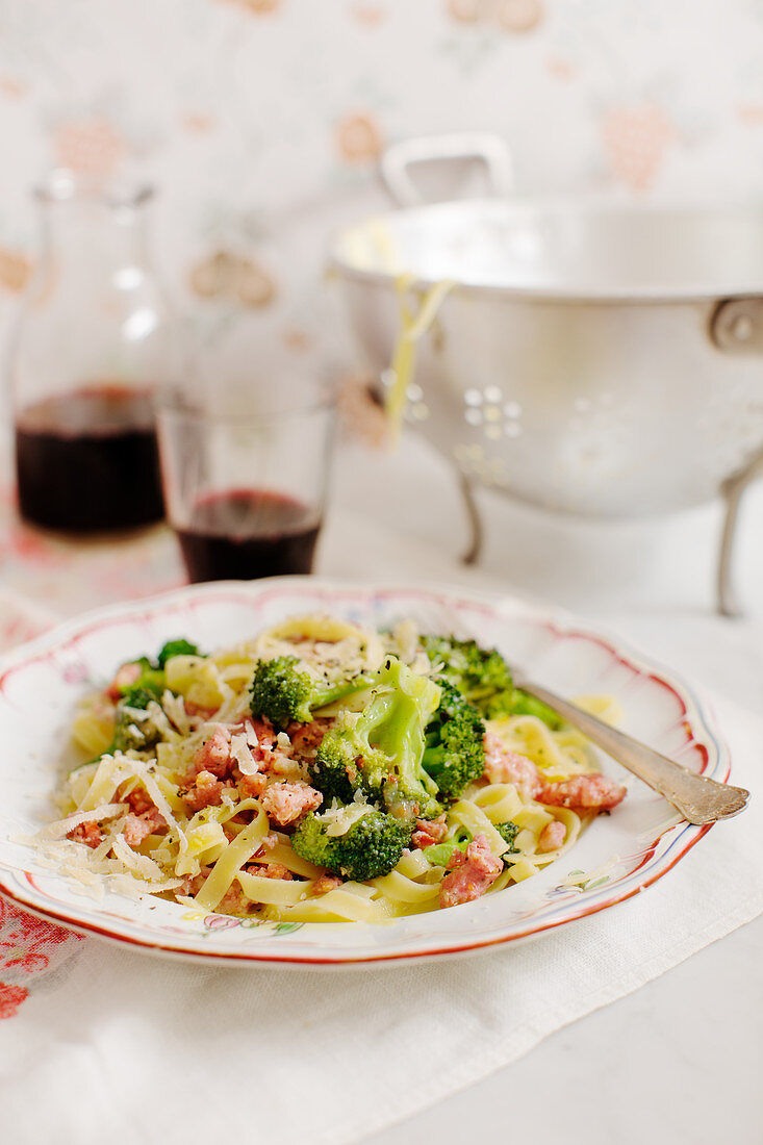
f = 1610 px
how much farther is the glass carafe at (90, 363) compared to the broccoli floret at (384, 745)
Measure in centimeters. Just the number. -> 28.3
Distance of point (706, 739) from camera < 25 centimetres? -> no
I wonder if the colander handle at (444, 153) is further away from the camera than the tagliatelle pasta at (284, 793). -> yes
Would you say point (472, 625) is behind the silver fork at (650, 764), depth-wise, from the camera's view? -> yes
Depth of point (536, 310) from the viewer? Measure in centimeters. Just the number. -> 68.3
